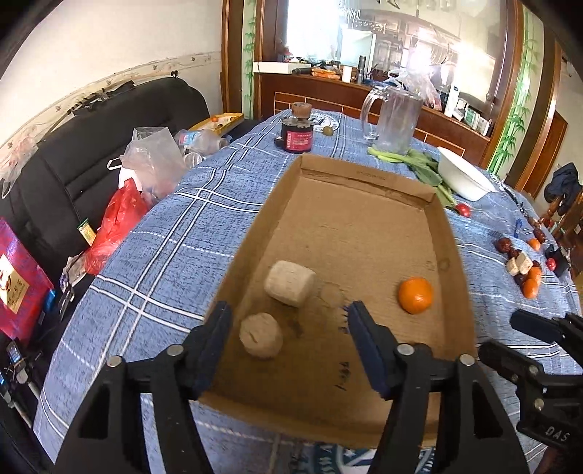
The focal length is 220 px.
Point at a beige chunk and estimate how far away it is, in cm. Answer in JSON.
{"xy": [290, 282], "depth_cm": 16.4}
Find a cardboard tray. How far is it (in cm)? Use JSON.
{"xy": [369, 229], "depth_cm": 25.0}
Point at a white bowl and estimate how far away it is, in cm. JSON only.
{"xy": [456, 171], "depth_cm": 30.8}
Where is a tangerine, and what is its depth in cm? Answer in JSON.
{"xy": [415, 292], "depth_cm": 16.7}
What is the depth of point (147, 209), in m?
0.567
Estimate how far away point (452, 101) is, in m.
0.604
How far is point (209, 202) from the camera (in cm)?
26.1
